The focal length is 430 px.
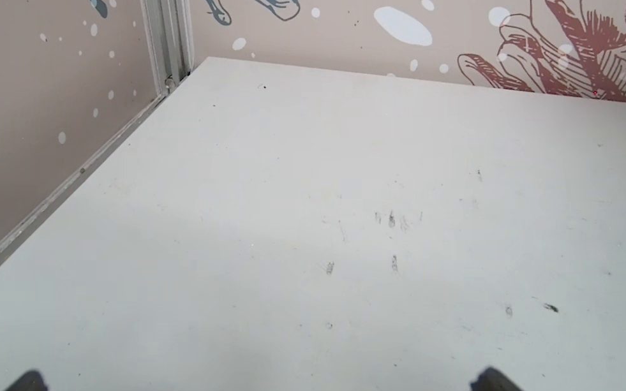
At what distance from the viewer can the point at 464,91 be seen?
45.0cm

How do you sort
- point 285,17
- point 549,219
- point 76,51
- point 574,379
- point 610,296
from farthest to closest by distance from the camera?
point 285,17 → point 76,51 → point 549,219 → point 610,296 → point 574,379

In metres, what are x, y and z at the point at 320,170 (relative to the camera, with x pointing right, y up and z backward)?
(0.004, 0.020, -0.346)

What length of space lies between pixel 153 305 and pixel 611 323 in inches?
9.78

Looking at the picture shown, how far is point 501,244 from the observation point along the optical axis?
0.975 ft

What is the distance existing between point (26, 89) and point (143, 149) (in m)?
0.108

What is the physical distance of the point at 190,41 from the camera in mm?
508

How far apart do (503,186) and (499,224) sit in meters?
0.041

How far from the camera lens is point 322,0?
0.457 metres

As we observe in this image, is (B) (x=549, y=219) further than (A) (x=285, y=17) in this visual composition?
No

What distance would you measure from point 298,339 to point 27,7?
31.7 cm

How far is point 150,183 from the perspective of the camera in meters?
0.323

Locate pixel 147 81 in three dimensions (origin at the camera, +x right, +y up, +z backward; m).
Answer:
(-0.204, 0.131, -0.495)

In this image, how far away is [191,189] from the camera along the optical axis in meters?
0.322

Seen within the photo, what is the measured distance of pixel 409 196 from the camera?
0.328 meters

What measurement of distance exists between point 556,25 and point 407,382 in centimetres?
36.7

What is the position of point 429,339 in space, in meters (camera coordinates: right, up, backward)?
(0.058, -0.068, -0.244)

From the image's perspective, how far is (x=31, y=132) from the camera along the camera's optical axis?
1.118 feet

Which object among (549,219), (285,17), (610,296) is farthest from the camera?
(285,17)

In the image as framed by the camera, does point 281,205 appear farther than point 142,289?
Yes

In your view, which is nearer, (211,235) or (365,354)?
(365,354)

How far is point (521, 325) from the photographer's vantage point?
255 millimetres

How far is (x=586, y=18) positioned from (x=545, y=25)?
0.107 feet
